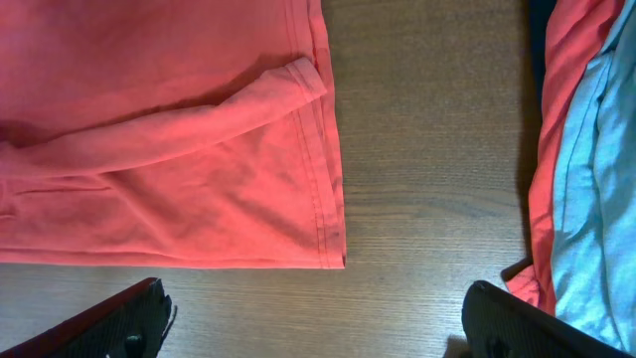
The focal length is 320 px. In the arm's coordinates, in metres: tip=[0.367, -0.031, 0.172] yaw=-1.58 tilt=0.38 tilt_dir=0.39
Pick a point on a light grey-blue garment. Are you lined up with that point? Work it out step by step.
Light grey-blue garment: at (594, 172)
Where the gripper would land: (349, 203)
Gap right in the image ≈ 0.166 m
Gap up in the image ≈ 0.032 m
Image right, in the arm's axes = (cos(yaw), sin(yaw)) = (cos(-1.58), sin(-1.58)) = (-0.009, -1.000)
Image up, in the arm's axes = (-sin(yaw), cos(yaw)) = (1.000, -0.009)
Move = gap right × image right + gap up × image up = 0.166 × (-0.009, -1.000) + 0.032 × (1.000, -0.009) = (0.031, -0.166) m
Target = tip + move = (0.367, -0.031) + (0.031, -0.166) = (0.398, -0.197) m
Length of the move = √(0.031² + (-0.166)²) = 0.169 m
Lined up (within 0.02 m)? 0.169 ≥ 0.02, so no
